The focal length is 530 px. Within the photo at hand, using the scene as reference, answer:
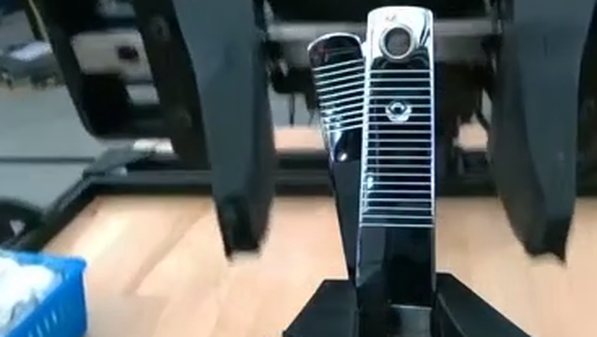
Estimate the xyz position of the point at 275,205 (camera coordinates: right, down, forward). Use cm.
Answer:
(-2.2, 3.8, 52.8)

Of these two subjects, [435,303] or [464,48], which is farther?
[464,48]

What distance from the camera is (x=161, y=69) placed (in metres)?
0.144

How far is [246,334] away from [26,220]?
0.272m

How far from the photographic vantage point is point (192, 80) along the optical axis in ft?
0.468

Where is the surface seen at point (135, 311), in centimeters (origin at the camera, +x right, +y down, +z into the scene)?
(-12.5, 11.1, 41.3)

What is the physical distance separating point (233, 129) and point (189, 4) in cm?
3.9

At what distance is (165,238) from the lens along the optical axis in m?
0.499

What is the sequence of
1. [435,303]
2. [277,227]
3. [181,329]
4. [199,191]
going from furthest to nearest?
[199,191]
[277,227]
[181,329]
[435,303]

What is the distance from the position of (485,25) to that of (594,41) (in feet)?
0.103

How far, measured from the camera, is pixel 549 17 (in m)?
0.109

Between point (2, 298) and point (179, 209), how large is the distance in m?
0.218

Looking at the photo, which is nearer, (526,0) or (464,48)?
(526,0)

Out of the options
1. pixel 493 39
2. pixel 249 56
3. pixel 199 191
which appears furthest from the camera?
pixel 199 191

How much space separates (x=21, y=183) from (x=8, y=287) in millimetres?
2605

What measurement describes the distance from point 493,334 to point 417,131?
0.040m

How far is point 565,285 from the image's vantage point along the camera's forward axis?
0.372 m

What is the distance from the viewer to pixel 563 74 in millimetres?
101

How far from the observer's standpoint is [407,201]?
94mm

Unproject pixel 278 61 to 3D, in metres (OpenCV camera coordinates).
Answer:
(-0.005, -0.030, 0.154)

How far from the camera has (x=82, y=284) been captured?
1.263ft

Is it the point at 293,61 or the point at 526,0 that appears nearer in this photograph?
the point at 526,0

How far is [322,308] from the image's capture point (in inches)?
3.30
